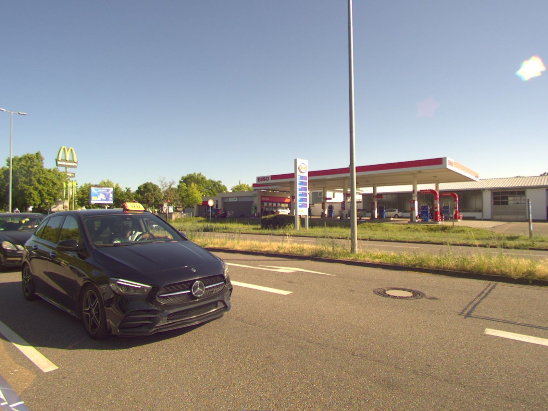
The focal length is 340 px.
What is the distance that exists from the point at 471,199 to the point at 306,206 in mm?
31607

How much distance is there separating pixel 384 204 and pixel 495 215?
634 inches

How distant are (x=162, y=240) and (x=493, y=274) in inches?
259

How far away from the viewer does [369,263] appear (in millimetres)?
8916

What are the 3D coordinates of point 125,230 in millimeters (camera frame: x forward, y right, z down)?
(5736, -2531, 418)

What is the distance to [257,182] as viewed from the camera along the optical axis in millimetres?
45784

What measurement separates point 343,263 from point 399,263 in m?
1.44

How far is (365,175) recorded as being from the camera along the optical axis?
119 feet

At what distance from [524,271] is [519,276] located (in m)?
0.27

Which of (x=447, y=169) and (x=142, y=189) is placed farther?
(x=142, y=189)

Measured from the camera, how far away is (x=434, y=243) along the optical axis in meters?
19.8

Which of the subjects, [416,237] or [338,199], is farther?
[338,199]

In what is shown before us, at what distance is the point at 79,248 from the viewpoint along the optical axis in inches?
168

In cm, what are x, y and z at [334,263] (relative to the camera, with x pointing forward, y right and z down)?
(944, 165, 154)

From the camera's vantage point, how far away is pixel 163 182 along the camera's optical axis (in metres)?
46.0

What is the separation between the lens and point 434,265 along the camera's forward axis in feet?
26.9

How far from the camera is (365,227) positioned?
32354 mm

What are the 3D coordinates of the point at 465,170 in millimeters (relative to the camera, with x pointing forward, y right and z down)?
(37481, 20525, -3650)

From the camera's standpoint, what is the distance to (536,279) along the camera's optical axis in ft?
22.4

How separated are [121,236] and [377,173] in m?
32.6

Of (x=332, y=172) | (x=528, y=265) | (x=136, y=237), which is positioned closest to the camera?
(x=136, y=237)

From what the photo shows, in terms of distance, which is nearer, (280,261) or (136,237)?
(136,237)

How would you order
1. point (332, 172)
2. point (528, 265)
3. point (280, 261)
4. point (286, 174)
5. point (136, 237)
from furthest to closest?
point (286, 174) > point (332, 172) > point (280, 261) > point (528, 265) > point (136, 237)
